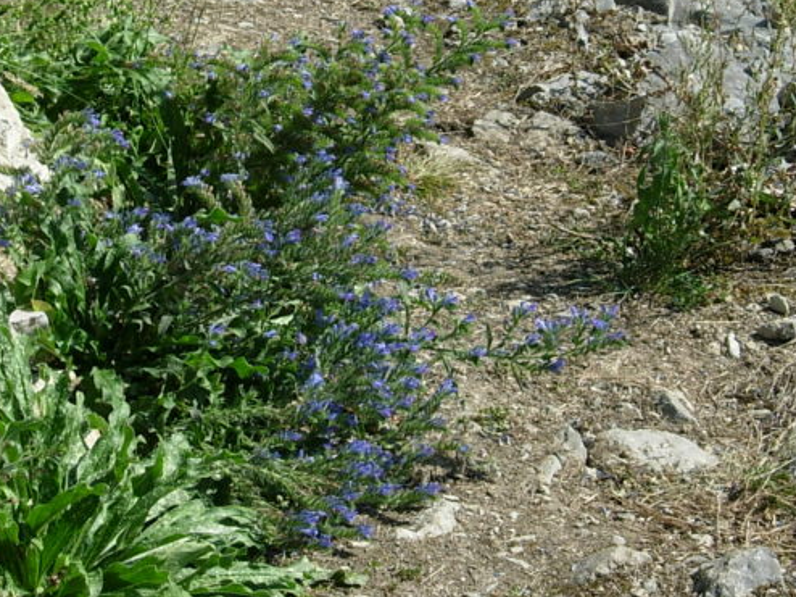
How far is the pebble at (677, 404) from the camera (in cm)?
305.8
